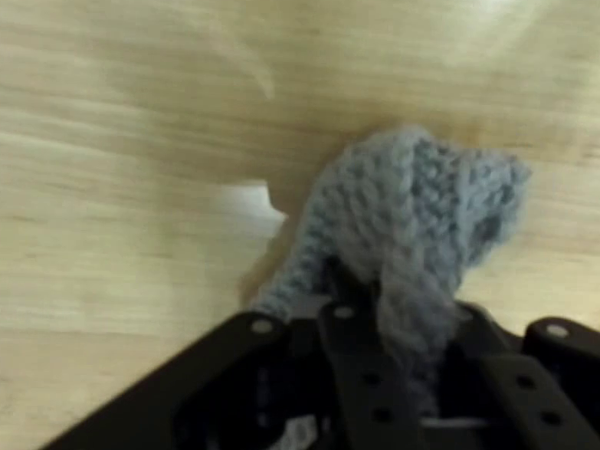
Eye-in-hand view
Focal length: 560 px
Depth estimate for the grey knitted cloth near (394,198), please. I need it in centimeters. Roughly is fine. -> The depth of the grey knitted cloth near (394,198) is 13 centimeters.
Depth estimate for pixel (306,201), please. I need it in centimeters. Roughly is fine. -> The depth of pixel (306,201) is 15 centimeters.
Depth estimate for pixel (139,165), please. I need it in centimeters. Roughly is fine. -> The depth of pixel (139,165) is 14 centimeters.
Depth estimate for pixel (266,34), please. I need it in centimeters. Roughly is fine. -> The depth of pixel (266,34) is 13 centimeters.
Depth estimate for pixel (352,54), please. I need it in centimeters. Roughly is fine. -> The depth of pixel (352,54) is 13 centimeters.
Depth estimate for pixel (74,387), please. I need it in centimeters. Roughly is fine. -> The depth of pixel (74,387) is 20 centimeters.
